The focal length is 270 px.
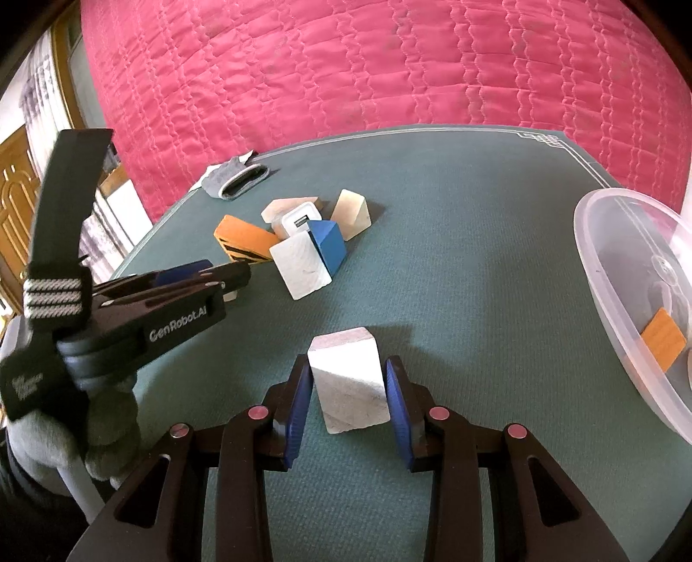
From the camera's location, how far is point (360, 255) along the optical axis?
196mm

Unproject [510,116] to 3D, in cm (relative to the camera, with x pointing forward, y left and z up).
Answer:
(33.6, -29.7, 32.2)

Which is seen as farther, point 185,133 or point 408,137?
point 185,133

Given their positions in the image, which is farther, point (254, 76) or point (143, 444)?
point (254, 76)

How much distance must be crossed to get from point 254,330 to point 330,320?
0.179ft

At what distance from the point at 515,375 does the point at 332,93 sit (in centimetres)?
51.8

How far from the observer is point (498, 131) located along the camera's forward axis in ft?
1.084

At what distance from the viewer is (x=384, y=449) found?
105 mm

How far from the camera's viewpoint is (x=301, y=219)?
0.650ft

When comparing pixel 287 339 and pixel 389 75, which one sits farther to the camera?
pixel 389 75

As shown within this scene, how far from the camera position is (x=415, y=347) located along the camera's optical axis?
0.448ft

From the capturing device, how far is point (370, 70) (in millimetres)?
352

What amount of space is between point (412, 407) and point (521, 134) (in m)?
0.462

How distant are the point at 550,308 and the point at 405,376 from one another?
105mm

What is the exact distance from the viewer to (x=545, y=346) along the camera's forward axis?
11.3cm

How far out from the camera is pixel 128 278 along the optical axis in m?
0.147

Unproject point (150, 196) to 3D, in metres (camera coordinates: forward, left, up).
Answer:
(0.676, 0.663, 0.326)

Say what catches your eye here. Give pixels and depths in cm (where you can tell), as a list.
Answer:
- clear plastic tub [606, 268]
- white marbled rectangular block [348, 381]: 11.0 cm
